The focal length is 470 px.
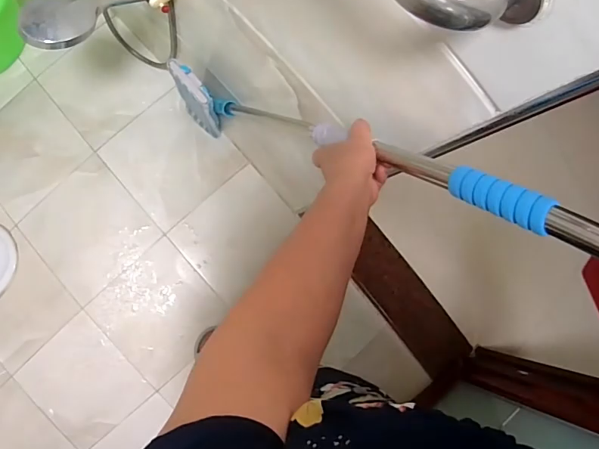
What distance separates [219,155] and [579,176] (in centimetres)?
178.3

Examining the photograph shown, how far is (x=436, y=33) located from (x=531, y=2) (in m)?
0.135

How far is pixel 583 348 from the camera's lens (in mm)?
1556

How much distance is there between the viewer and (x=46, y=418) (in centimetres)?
110.7

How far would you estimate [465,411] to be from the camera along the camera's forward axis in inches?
47.39

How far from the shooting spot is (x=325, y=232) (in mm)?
406

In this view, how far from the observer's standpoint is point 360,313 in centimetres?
129.4

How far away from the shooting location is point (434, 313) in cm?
133.5

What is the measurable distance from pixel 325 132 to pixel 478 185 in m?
0.278

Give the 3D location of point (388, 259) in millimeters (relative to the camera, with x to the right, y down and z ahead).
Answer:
(260, 98, 1340)

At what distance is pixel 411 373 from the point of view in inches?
51.47

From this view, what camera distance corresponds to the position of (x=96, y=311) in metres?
1.185

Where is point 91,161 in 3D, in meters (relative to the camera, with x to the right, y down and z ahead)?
(-0.579, -0.183, 1.212)

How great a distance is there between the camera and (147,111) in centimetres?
125.0

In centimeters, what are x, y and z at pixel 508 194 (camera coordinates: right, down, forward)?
(17.9, -2.8, 37.2)

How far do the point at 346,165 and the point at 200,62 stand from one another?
2.474 ft
